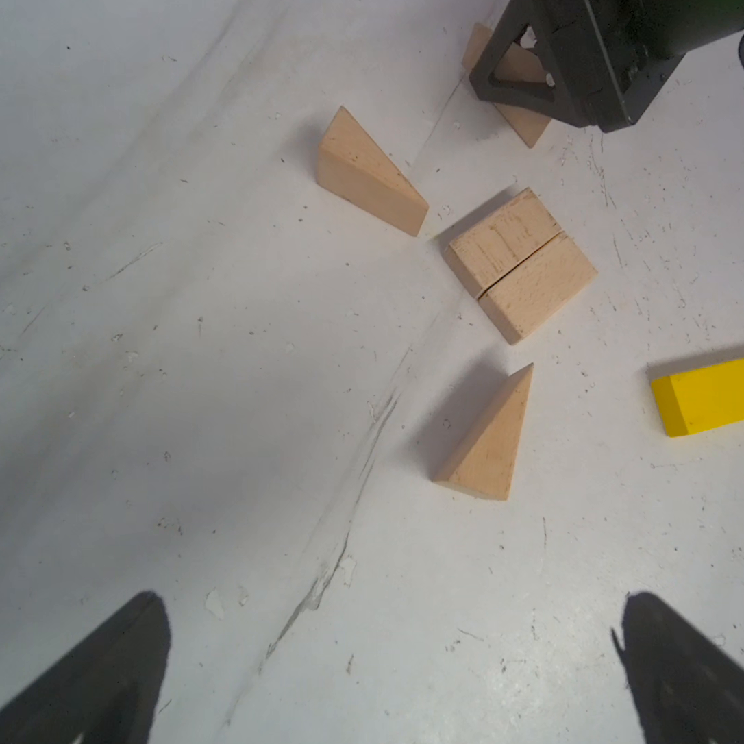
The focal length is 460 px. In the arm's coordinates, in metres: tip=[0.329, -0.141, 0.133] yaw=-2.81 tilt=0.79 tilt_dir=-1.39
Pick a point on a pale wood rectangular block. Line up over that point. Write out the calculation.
Pale wood rectangular block: pixel (555, 273)
Going straight down, the gripper lands at: (360, 565)
Error right in the image ≈ 0.097 m
Error up in the image ≈ 0.131 m
Image right, in the arm's axes = (cos(yaw), sin(yaw)) = (cos(-2.81), sin(-2.81)) = (-0.946, -0.326)
Image up, in the arm's axes = (-sin(yaw), cos(yaw)) = (0.326, -0.946)
Move = error right × image right + error up × image up = 0.097 × (-0.946, -0.326) + 0.131 × (0.326, -0.946) = (-0.049, -0.156) m
Goal = tip + move = (0.329, -0.141) + (-0.049, -0.156) = (0.280, -0.297) m
Distance to move = √((-0.049)² + (-0.156)²) = 0.164 m
Already lined up (within 0.02 m)? 0.164 ≥ 0.02, so no
